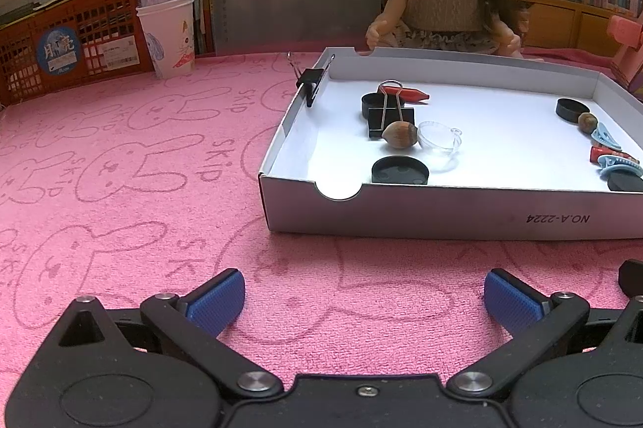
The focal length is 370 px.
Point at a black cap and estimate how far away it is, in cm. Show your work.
Pixel: (400, 172)
Opposite edges: (371, 168), (429, 171)
Size in pixels = √((429 - 371)² + (171 - 168)²) = 58 px
True size ≈ 3.5 cm
Depth = focal length · true size / size in pixels = 370 · 3.5 / 58 = 22.3 cm
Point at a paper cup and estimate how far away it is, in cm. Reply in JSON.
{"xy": [164, 13], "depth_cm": 34.9}
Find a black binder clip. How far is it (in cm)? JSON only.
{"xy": [391, 119], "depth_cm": 25.9}
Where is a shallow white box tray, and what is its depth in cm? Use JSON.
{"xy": [492, 215], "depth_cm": 16.8}
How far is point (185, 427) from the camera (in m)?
0.044
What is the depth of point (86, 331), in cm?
7.2
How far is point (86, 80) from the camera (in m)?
0.428
